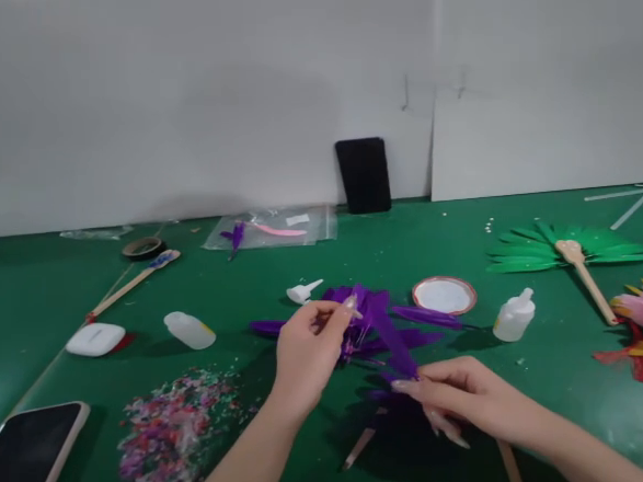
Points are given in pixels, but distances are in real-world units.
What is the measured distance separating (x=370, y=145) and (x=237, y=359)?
424 mm

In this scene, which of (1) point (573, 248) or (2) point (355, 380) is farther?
(1) point (573, 248)

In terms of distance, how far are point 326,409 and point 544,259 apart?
355mm

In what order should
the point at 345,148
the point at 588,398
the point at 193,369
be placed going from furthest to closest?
1. the point at 345,148
2. the point at 193,369
3. the point at 588,398

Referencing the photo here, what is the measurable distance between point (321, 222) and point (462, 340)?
0.343 m

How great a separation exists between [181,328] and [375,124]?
433mm

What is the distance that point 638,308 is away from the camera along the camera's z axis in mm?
318

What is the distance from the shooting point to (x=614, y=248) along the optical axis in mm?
413

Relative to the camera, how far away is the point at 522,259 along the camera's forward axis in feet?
1.413

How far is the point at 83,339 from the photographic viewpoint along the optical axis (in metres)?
0.452

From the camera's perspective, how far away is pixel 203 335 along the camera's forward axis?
41.2cm

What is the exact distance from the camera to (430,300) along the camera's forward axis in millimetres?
402

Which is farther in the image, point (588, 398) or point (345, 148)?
point (345, 148)

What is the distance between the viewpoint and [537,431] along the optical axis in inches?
7.82

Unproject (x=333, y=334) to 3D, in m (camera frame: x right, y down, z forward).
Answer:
(0.011, 0.107, 0.298)

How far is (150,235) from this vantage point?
26.70 inches

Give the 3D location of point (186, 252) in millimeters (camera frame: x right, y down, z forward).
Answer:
(-214, 26, 603)

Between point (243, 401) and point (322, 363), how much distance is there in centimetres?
13.0

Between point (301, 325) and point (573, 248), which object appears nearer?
point (301, 325)

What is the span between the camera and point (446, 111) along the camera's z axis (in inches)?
18.68

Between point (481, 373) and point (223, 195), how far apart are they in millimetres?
568

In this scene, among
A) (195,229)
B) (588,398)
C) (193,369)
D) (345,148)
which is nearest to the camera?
(588,398)

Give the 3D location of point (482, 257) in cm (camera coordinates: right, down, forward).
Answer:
(22.3, 3.1, 45.1)
